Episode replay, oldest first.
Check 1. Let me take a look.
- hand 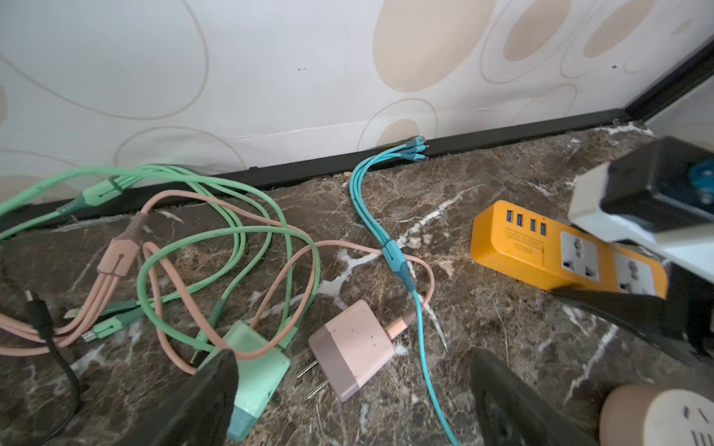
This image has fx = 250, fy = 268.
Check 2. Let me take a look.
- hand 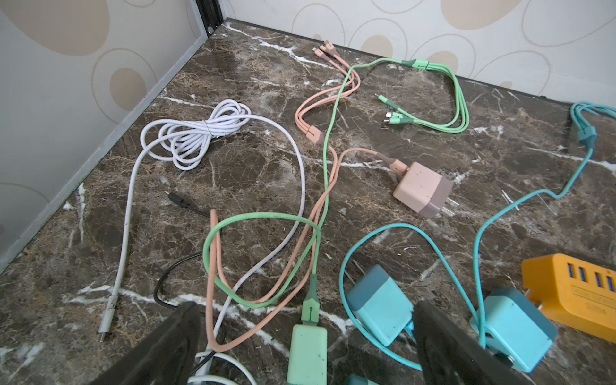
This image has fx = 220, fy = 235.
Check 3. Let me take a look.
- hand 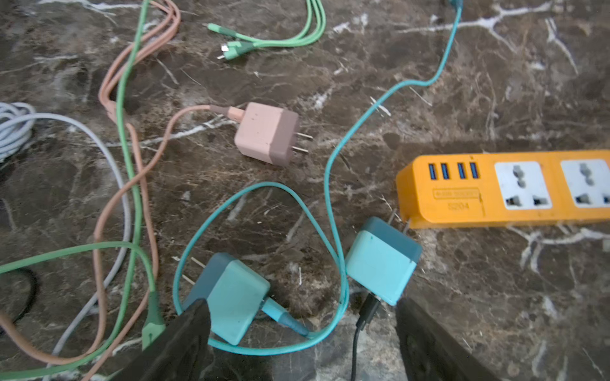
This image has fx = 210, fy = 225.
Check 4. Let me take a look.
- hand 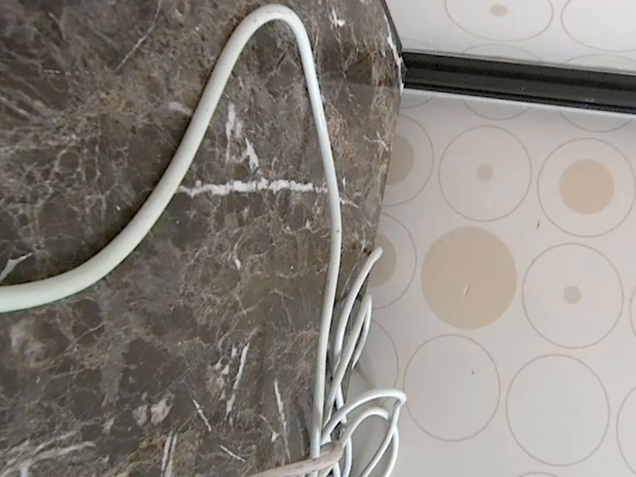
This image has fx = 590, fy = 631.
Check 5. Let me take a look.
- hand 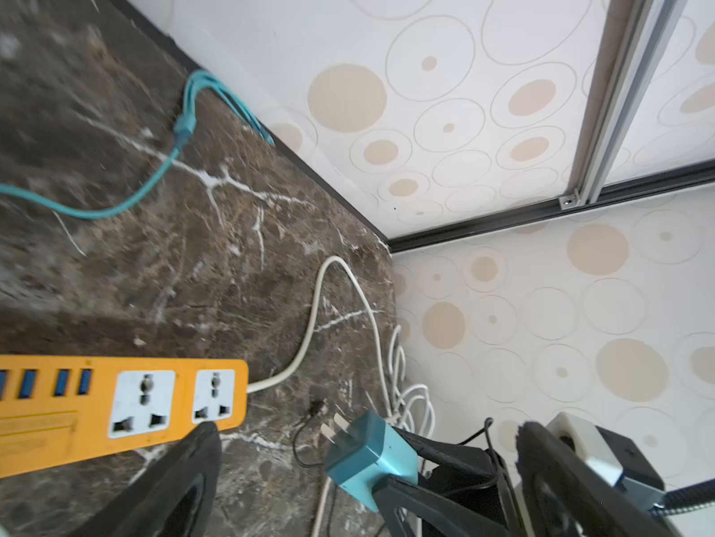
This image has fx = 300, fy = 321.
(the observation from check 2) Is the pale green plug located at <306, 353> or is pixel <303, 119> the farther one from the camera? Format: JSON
{"answer": "pixel <303, 119>"}

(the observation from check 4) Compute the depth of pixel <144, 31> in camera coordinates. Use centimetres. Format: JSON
{"answer_cm": 24.6}

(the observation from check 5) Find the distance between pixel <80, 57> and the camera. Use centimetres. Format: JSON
{"answer_cm": 21.3}

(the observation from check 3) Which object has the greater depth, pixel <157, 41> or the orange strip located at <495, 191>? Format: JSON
{"answer": "pixel <157, 41>"}

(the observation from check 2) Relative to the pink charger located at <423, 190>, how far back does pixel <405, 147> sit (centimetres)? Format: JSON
{"answer_cm": 5.7}

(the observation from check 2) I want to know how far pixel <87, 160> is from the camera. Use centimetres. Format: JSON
{"answer_cm": 30.4}

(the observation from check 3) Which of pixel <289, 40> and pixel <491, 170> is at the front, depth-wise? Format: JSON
{"answer": "pixel <491, 170>"}

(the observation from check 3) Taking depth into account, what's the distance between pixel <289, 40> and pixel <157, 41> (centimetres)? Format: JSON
{"answer_cm": 13.9}

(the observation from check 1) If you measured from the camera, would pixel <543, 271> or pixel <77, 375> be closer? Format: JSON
{"answer": "pixel <77, 375>"}

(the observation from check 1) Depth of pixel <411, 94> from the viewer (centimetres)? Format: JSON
{"answer_cm": 25.2}

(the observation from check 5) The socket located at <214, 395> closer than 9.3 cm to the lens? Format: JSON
{"answer": false}

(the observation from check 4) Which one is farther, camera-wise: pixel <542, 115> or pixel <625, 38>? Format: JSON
{"answer": "pixel <542, 115>"}

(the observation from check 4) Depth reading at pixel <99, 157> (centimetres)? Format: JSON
{"answer_cm": 23.4}

